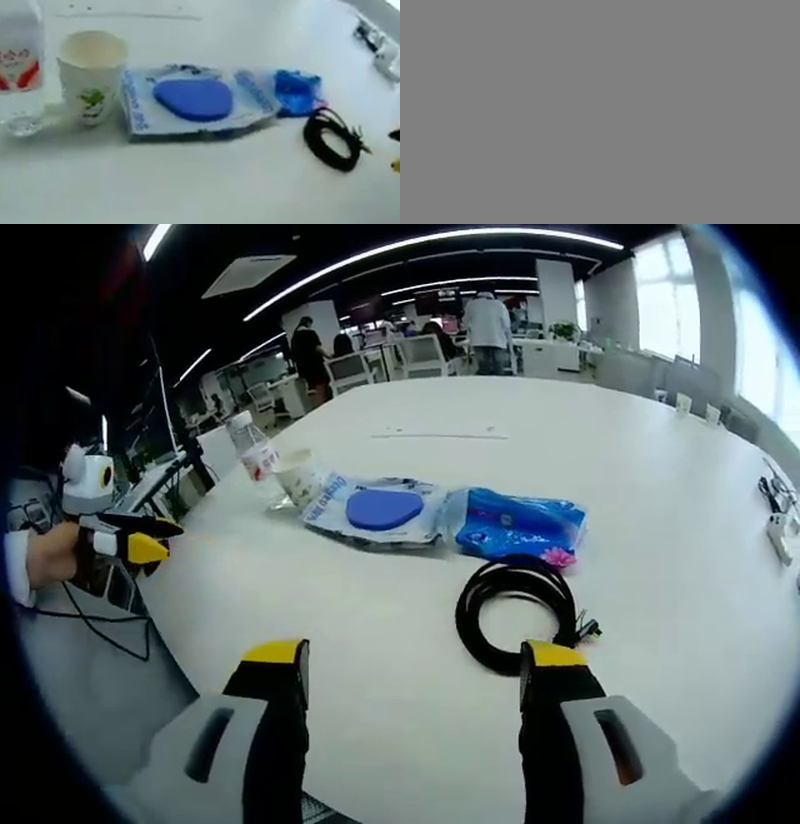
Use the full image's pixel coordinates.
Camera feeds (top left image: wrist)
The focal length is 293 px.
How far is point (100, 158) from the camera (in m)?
0.279
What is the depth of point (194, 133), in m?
0.334
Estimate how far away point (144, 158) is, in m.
0.293
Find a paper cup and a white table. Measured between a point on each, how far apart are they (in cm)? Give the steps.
Paper cup: pixel (91, 76), depth ≈ 25.1 cm
White table: pixel (143, 195), depth ≈ 26.2 cm
Difference in the image plane ≈ 11.7 cm
Depth difference = 26.2 - 25.1 = 1.1 cm
Total distance = sqrt(difference in the image plane^2 + depth difference^2) = sqrt(11.7^2 + 1.1^2) = 11.8 cm
